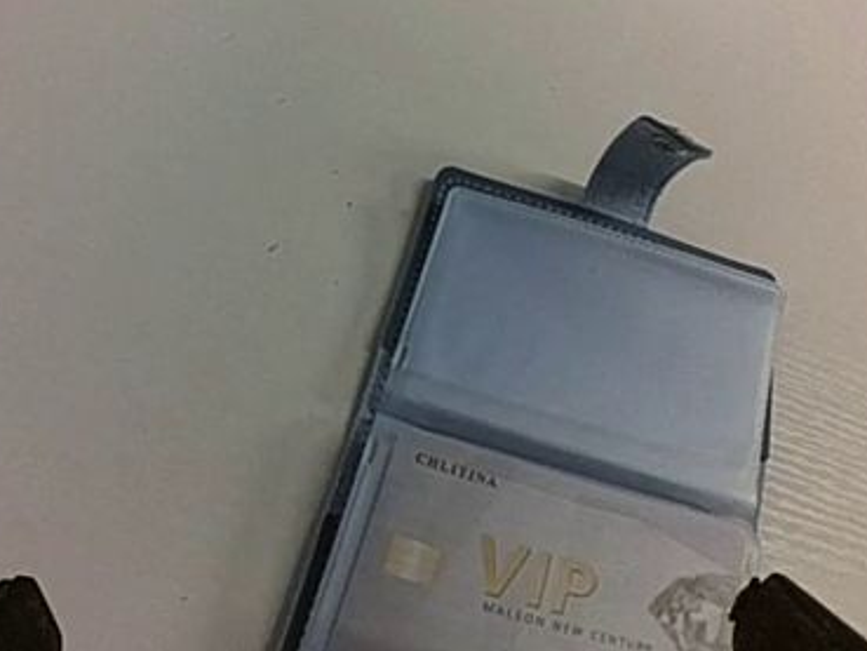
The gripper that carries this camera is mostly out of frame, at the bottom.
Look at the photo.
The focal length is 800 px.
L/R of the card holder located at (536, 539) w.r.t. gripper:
Right.
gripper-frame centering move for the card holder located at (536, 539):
3.2 centimetres to the right, 4.5 centimetres down.
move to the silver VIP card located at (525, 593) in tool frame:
2.9 centimetres to the right, 5.1 centimetres down, 4.8 centimetres forward.
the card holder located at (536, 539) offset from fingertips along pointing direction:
5.8 centimetres.
